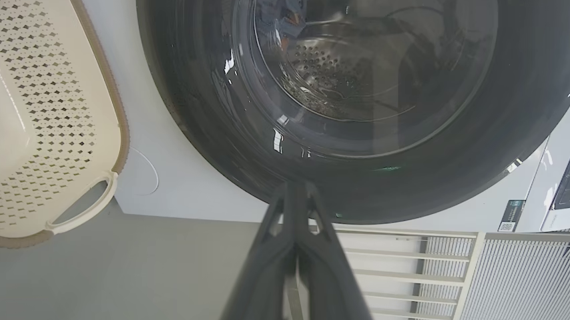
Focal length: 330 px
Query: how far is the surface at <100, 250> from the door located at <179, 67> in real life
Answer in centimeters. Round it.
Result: 40 cm
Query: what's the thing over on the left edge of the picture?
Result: it's a plastic basket with lots of small holes in it.
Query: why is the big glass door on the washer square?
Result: it isn't square, the washer's glass door is round.
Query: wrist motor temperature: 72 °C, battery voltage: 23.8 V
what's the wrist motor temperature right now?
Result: 72 °C
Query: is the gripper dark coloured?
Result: yes, the gripper is dark grey or black.
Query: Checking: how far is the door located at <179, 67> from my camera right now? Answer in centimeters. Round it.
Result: 37 cm
